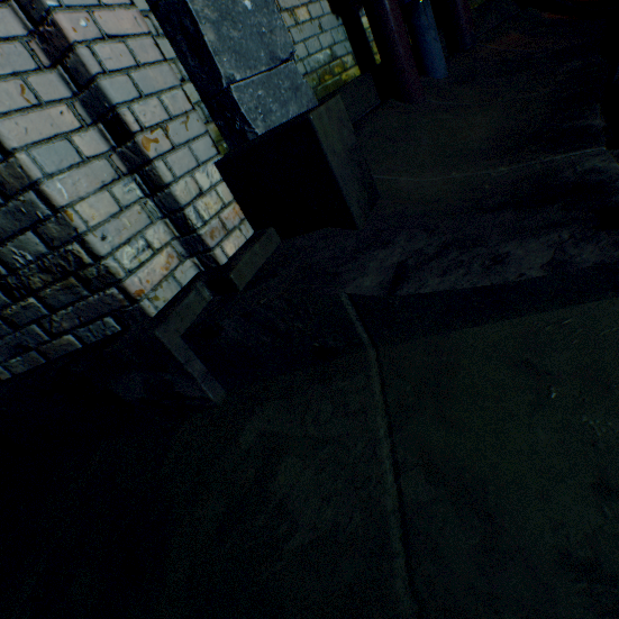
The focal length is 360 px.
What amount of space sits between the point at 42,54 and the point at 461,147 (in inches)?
74.3

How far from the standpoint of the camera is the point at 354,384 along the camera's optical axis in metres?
1.18

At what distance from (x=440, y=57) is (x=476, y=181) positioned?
1.99m

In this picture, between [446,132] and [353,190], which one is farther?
[446,132]

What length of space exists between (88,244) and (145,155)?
14.4 inches

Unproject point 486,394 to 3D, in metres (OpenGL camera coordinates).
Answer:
(0.47, -0.22, -0.95)

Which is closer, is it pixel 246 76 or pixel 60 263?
pixel 60 263

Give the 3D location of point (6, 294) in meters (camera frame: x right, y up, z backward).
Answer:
(-1.11, 0.06, -1.34)

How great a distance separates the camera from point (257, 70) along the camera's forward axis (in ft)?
5.47

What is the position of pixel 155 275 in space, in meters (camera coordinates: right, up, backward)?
(-0.58, 0.13, -1.38)

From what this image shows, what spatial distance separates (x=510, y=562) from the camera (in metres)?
0.70

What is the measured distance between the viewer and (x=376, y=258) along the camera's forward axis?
1.26 m

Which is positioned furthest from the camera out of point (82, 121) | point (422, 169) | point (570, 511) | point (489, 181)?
point (422, 169)

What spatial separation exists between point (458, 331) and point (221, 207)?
105 cm

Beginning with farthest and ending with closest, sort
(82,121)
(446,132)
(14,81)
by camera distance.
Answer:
(446,132) > (82,121) > (14,81)

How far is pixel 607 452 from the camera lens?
2.45 ft

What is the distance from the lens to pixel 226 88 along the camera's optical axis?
61.2 inches

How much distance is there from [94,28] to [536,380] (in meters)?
1.69

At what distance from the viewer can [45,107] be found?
113cm

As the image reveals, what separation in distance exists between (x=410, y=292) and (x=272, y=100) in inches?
50.4

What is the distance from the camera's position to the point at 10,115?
105 cm

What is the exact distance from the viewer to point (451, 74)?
9.63 ft

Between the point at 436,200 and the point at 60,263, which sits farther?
the point at 436,200
